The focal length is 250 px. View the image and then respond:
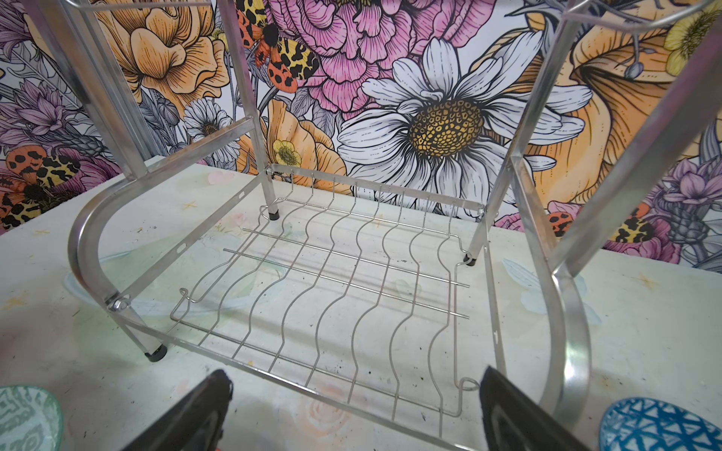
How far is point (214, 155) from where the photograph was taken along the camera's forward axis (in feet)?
1.84

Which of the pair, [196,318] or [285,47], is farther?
[285,47]

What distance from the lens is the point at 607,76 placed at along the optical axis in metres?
0.29

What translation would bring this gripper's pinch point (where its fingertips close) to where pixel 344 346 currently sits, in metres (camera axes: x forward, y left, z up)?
(0.175, 0.009, -0.057)

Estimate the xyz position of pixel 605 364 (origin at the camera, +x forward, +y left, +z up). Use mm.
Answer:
(265, -266, -123)

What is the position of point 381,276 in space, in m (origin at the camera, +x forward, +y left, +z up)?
(0.339, -0.038, -0.047)

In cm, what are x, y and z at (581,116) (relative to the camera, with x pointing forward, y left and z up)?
(32.3, -29.2, 14.7)

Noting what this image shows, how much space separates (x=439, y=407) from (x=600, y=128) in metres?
0.38

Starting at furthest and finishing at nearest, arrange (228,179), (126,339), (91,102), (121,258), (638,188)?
(228,179) > (121,258) > (126,339) > (91,102) > (638,188)

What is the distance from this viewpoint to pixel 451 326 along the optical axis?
0.951ft

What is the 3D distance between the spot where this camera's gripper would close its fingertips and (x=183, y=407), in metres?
0.05

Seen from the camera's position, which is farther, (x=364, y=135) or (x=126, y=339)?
(x=364, y=135)

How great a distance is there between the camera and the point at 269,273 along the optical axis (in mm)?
336

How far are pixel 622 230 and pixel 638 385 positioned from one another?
9.55 inches

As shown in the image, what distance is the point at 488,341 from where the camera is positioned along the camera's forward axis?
27.9cm

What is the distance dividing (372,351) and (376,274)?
3.96 inches

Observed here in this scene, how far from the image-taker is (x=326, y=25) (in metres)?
0.35

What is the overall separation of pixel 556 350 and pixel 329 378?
18.9 cm

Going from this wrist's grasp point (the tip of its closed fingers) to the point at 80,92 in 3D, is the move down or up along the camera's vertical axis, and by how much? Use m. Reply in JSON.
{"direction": "up", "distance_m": 0.140}

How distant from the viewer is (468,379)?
250 millimetres

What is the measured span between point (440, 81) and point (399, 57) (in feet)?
0.21

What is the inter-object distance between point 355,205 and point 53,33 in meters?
0.36

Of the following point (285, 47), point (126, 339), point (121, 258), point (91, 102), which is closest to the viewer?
point (91, 102)

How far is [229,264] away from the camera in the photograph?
0.35m

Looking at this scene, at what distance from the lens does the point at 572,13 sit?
0.585 feet

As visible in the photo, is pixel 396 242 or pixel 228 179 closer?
pixel 396 242

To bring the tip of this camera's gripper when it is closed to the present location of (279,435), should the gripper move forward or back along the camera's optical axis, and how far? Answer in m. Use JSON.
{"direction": "forward", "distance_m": 0.120}
